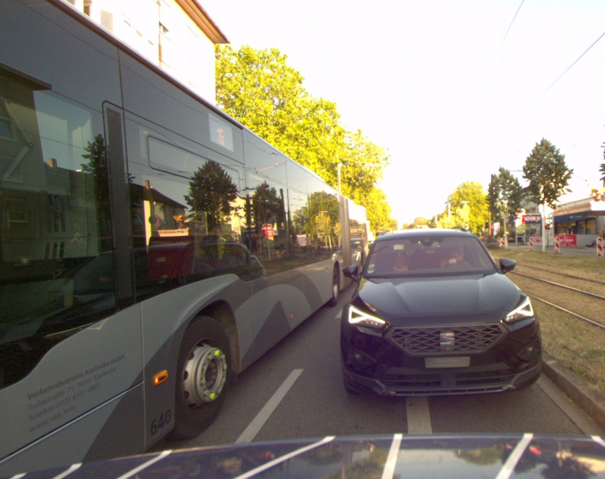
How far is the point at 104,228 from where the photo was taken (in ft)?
8.08

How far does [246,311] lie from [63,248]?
209cm

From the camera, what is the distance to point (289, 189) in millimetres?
5999

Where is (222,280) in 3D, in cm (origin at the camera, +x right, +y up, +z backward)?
(-95, -55, -553)

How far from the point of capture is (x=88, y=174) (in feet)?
7.99

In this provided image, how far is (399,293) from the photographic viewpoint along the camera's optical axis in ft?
12.8

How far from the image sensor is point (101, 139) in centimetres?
251

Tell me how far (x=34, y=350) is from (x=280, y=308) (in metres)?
3.45

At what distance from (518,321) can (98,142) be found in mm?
3155

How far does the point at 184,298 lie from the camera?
3.33 metres

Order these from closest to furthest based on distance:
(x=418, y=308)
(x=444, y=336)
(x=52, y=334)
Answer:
(x=52, y=334) < (x=444, y=336) < (x=418, y=308)

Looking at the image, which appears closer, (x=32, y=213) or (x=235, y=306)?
(x=32, y=213)

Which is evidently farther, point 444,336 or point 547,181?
point 547,181

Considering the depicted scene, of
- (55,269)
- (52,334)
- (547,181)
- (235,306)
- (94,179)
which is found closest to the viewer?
(52,334)

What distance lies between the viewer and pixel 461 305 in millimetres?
3254

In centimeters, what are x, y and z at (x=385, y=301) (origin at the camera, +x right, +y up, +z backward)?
(86, -61, -370)

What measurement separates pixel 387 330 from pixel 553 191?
25.5m

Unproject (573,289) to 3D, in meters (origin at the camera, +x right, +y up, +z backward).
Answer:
(7.89, -1.46, -9.59)

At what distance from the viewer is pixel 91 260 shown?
242 cm

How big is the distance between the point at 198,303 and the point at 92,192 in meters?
1.23

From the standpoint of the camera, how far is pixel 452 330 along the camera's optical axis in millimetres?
2920

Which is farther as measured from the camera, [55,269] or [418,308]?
[418,308]

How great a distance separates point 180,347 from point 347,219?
28.7ft
